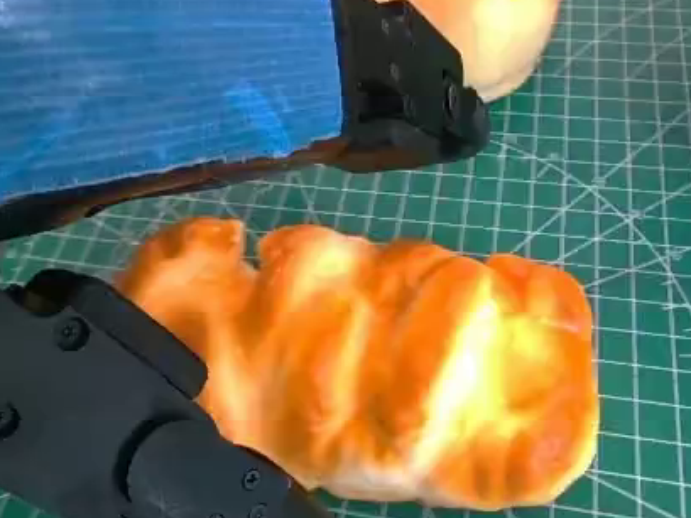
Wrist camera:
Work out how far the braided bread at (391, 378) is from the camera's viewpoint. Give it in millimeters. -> 131 millimeters
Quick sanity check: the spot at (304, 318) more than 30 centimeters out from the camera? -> no
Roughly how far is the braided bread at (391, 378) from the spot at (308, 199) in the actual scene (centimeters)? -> 9.5 centimeters
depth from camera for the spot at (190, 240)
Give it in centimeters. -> 15.8 centimeters
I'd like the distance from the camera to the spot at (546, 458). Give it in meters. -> 0.126 meters
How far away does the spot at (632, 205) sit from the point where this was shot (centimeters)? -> 19.9 centimeters
